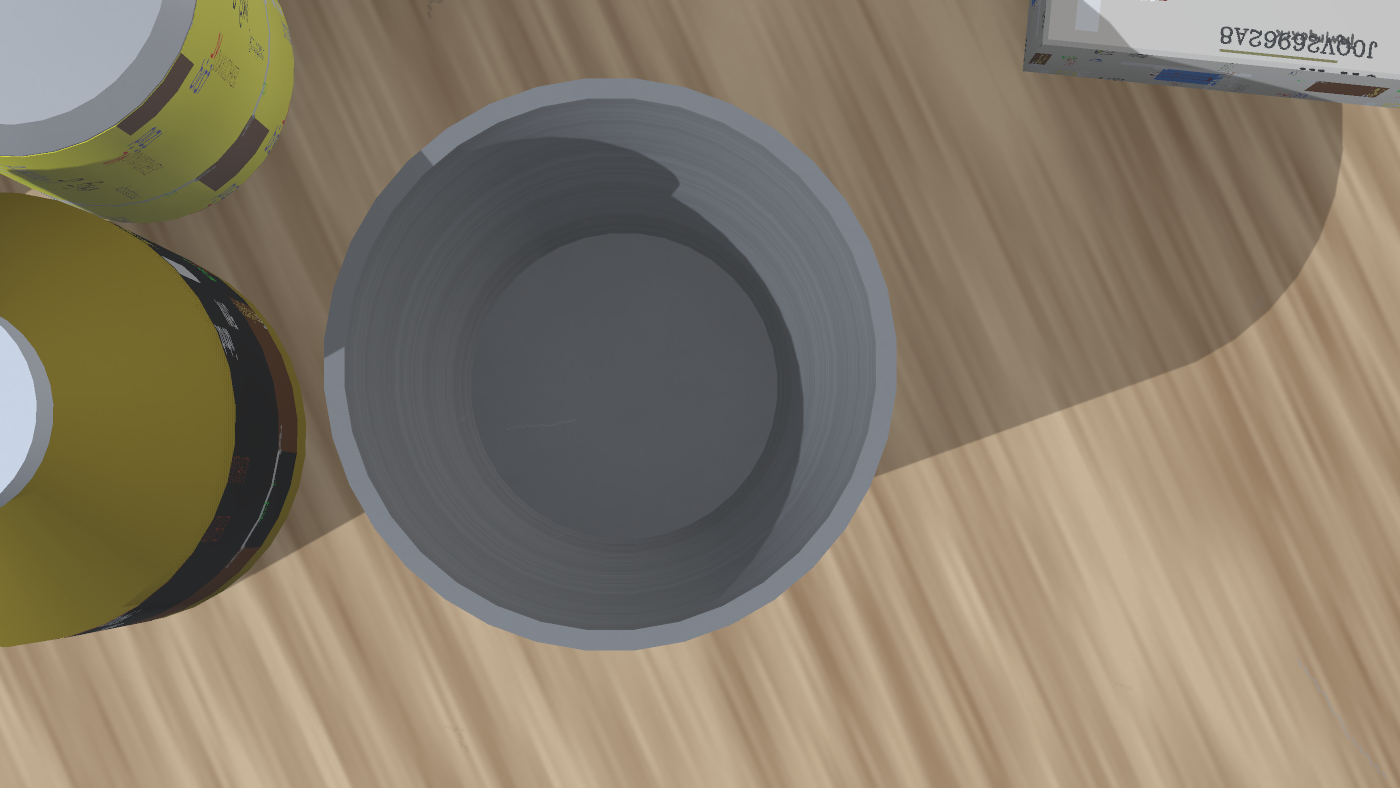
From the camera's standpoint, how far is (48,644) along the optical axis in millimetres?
669

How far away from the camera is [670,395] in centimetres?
66.7

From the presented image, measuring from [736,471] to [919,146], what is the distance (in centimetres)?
6.5

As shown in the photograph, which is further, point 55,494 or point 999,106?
point 999,106

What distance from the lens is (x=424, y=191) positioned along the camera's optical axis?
575mm

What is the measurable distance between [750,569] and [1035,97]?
0.422ft

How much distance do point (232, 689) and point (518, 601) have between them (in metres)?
0.110

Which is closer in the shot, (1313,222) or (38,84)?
(38,84)

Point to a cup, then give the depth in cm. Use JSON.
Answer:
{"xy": [610, 364], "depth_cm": 66.7}

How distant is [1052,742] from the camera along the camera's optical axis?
66.9cm

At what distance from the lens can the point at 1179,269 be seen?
67.1cm

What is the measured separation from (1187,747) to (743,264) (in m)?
0.115

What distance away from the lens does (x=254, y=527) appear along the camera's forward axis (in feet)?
2.060

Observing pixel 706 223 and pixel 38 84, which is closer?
pixel 38 84

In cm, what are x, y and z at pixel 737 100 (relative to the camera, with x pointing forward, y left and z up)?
(67.2, -0.7, 5.1)

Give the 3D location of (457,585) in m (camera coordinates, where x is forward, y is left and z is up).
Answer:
(0.565, 0.035, -0.028)

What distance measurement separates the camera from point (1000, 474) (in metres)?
0.670

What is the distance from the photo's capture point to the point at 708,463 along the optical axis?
0.666 m
